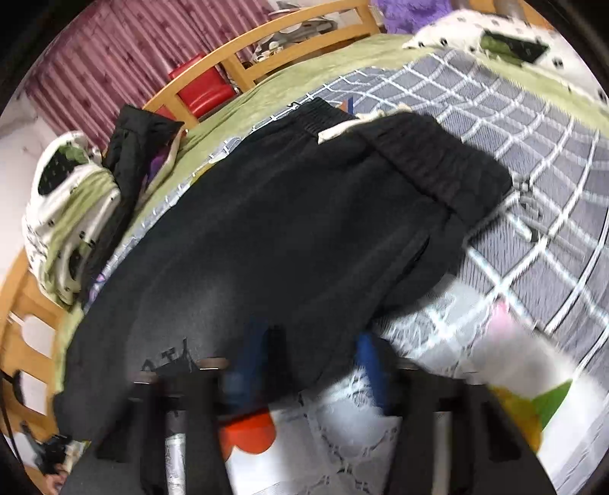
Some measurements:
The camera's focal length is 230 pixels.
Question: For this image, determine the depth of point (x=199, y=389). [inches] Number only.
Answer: 2.4

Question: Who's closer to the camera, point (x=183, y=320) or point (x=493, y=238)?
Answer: point (x=493, y=238)

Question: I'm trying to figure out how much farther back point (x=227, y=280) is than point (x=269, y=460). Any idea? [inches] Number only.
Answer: 2.2

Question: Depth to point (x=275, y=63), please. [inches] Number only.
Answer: 27.9

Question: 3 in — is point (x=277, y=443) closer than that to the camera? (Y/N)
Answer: N

